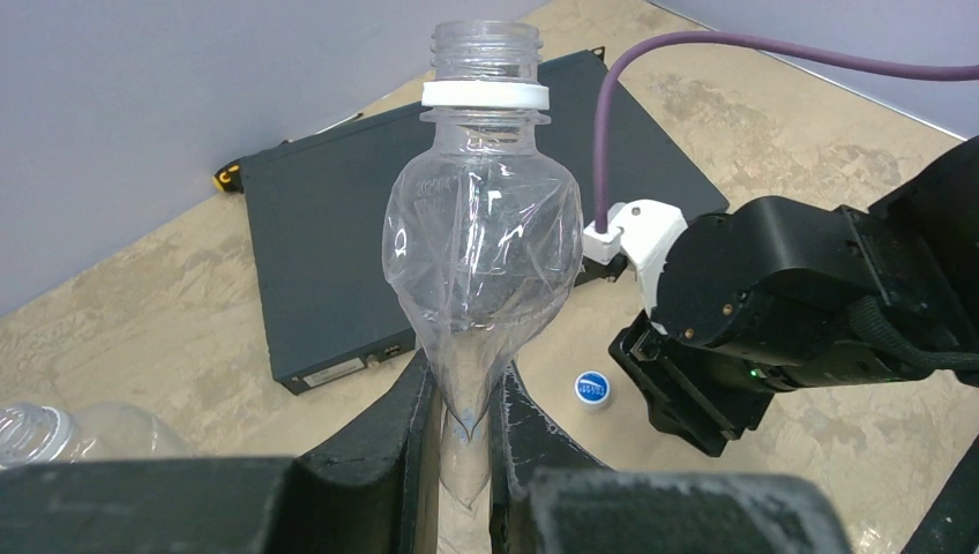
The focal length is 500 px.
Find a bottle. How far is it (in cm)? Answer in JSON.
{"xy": [484, 204], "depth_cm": 11.0}
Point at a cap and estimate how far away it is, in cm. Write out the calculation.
Location: (592, 391)
Edges: (592, 372), (592, 409)
Size in pixels = 409 - 372 = 37 px
True size ≈ 3.1 cm
Depth = focal length · true size / size in pixels = 500 · 3.1 / 37 = 41.9 cm
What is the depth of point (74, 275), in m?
0.55
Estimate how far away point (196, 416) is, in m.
0.44
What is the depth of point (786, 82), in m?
0.63
